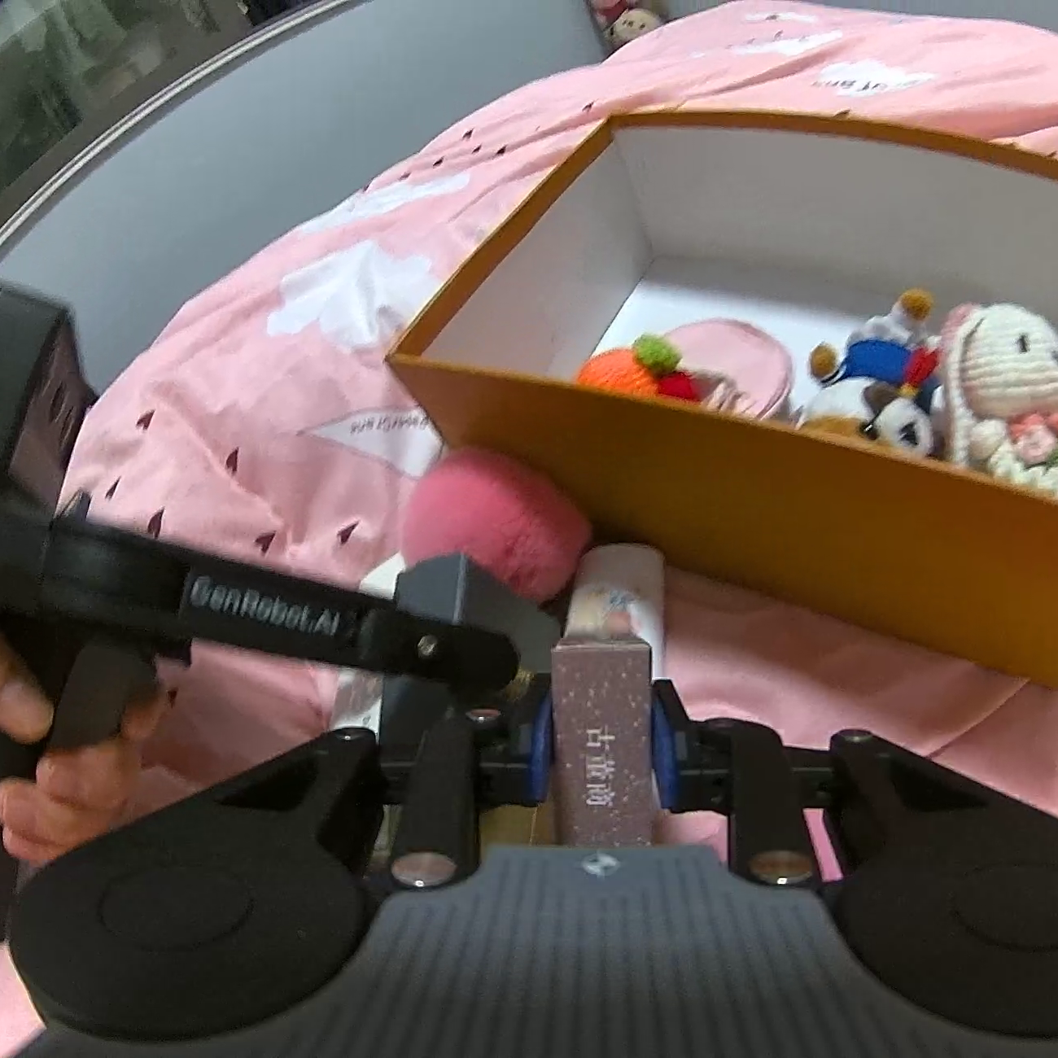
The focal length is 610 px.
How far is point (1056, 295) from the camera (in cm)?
24.6
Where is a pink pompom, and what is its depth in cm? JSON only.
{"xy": [486, 509], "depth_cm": 23.3}
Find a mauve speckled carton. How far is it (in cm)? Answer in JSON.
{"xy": [604, 788], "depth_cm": 11.5}
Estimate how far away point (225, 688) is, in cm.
21.9
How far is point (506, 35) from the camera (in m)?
1.38
